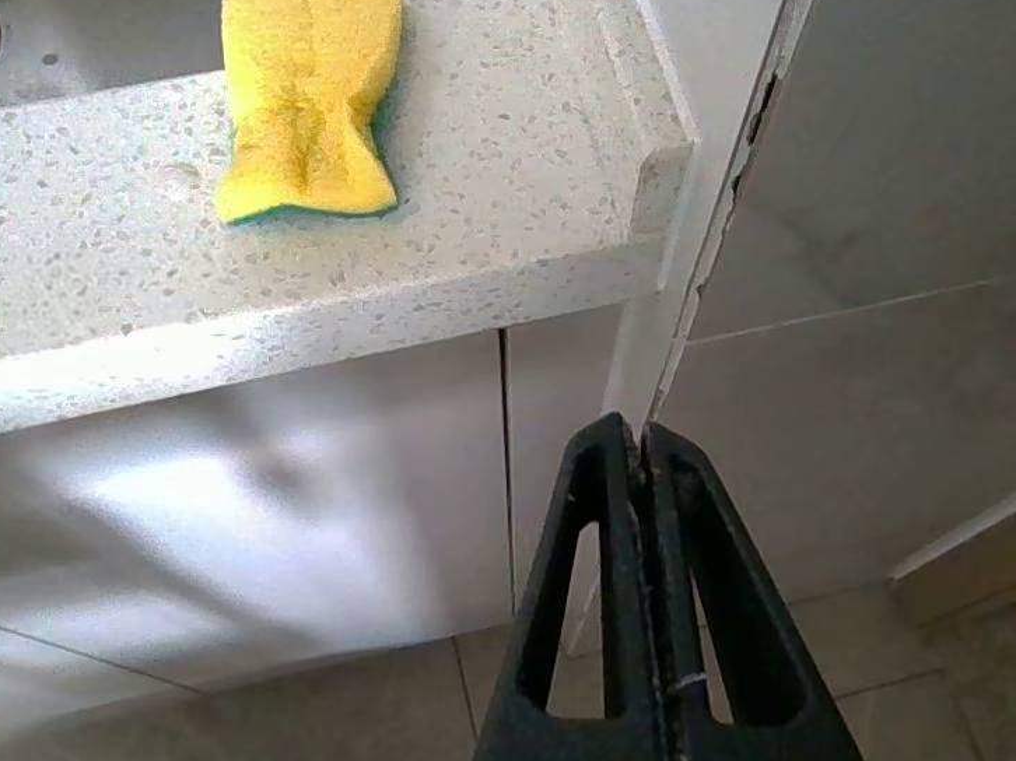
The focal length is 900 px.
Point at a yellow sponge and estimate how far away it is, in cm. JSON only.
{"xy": [312, 31], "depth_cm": 30.5}
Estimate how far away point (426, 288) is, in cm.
30.3
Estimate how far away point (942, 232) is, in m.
0.322
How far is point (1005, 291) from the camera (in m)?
0.396
